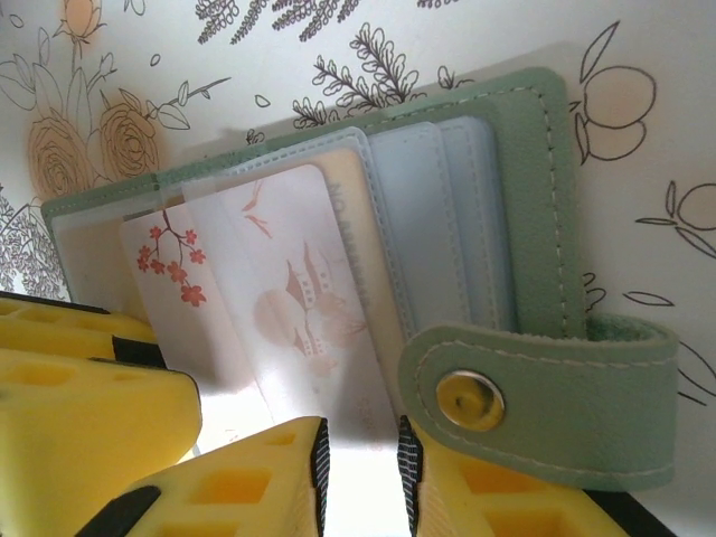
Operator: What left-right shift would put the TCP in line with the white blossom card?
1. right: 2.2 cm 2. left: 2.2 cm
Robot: 2
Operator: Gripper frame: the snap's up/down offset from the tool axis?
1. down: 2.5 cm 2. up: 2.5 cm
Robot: 2
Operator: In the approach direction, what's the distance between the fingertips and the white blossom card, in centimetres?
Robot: 1.0 cm
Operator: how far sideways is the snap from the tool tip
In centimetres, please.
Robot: right: 1.5 cm
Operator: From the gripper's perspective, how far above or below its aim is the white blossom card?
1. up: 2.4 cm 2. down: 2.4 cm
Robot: 1
